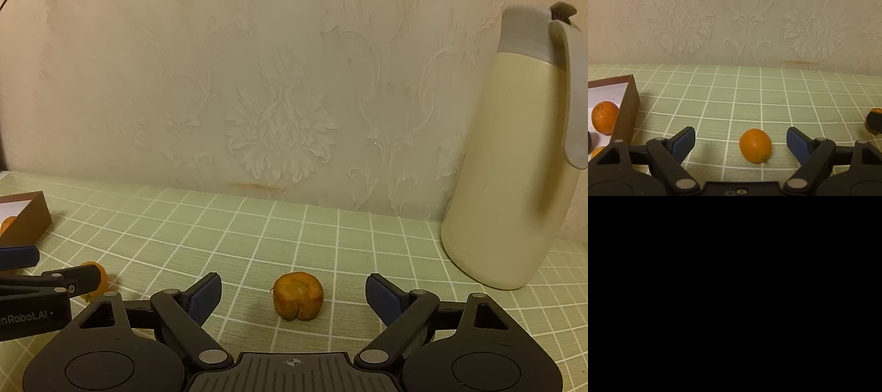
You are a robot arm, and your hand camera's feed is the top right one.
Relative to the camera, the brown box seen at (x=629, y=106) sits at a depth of 20.2cm.
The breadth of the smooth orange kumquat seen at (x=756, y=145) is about 3.2cm.
